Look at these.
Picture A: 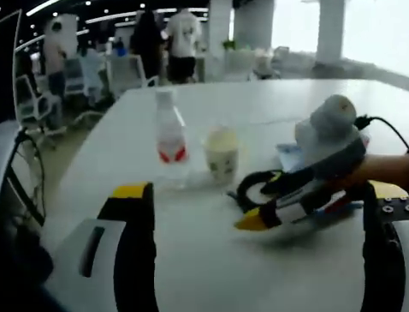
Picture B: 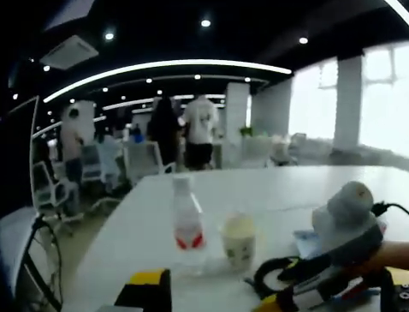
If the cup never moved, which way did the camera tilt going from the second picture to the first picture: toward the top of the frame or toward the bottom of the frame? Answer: Toward the bottom of the frame
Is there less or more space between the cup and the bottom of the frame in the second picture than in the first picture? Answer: Less
